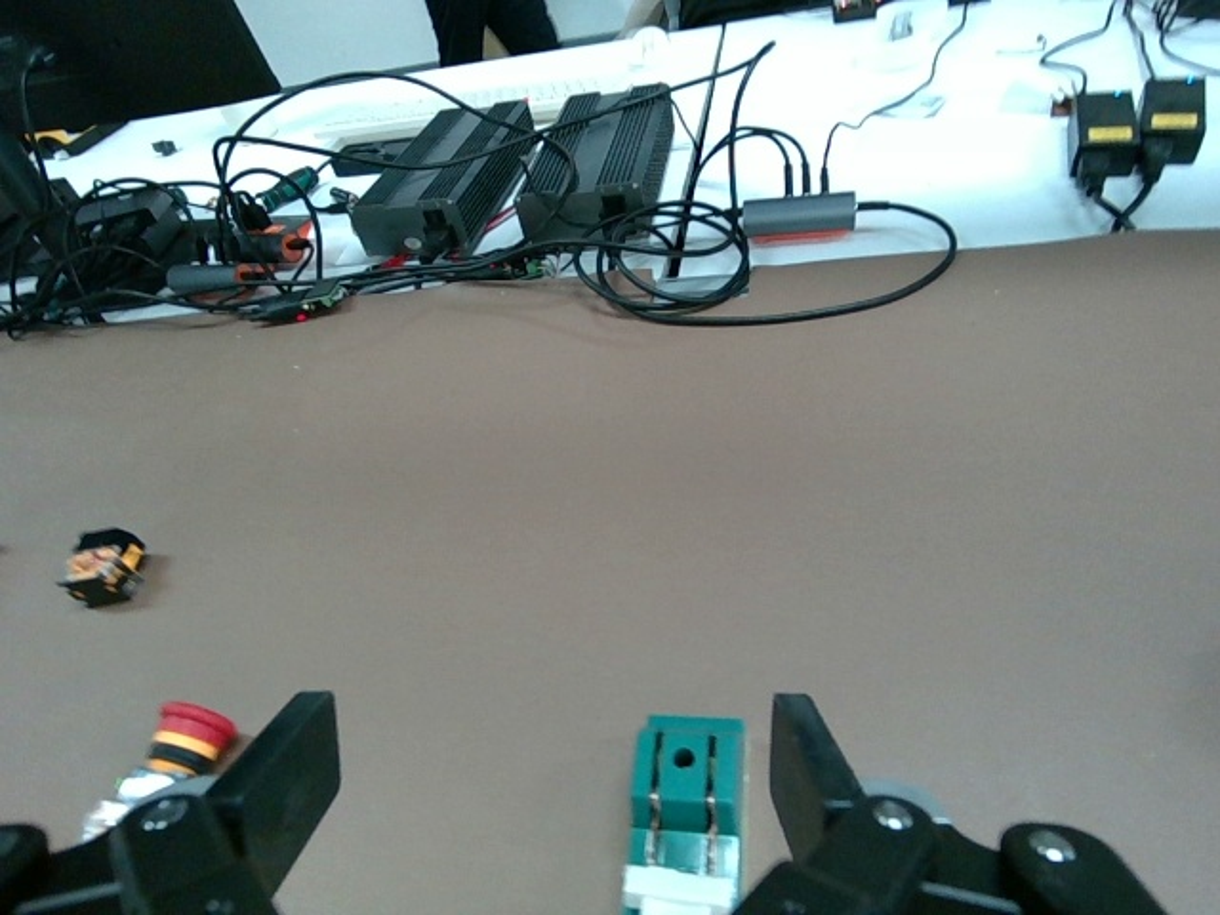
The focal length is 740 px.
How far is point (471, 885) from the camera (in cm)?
32.1
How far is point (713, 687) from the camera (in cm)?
36.4
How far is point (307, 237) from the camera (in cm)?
79.0
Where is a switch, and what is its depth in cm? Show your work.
Pixel: (687, 803)
Edges: (631, 814), (743, 817)
Size in pixels = √((743 − 631)² + (817 − 814)²) = 112 px
True size ≈ 4.4 cm
Distance = focal length × true size ÷ size in pixels = 740 × 4.4 ÷ 112 = 29.1 cm
